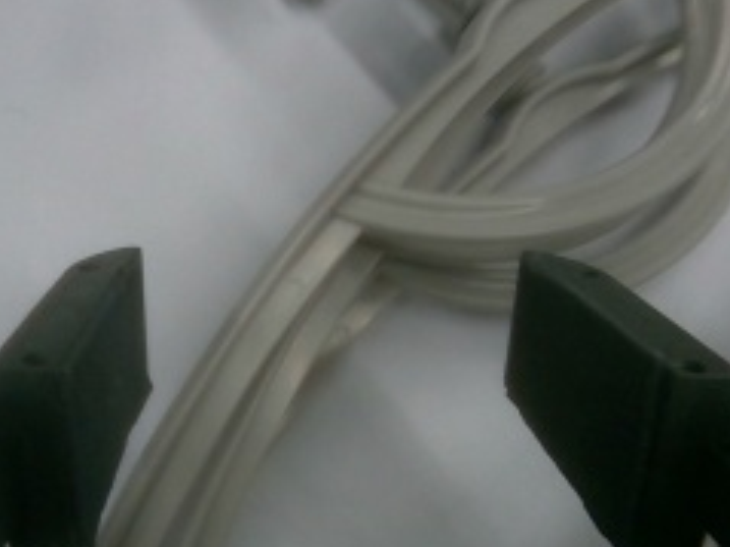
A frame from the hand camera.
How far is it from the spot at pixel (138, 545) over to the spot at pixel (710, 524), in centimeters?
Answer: 9 cm
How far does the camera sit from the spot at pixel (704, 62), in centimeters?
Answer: 16 cm
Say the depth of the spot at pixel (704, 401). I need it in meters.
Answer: 0.07 m
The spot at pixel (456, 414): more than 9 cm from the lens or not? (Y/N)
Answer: Y
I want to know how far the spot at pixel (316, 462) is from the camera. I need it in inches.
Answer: 6 in
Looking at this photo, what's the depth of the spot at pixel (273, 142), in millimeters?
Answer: 160 mm
